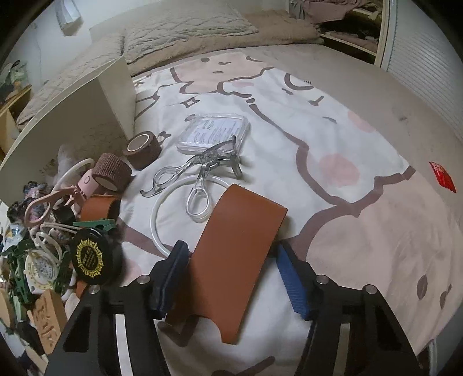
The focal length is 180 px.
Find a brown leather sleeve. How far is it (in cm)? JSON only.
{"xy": [234, 260], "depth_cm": 10.3}
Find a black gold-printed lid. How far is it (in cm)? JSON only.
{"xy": [91, 257], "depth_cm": 9.9}
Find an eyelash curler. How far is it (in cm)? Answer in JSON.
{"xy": [210, 156], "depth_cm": 15.9}
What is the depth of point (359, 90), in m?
0.31
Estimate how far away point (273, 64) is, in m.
0.40
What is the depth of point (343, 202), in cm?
13.1
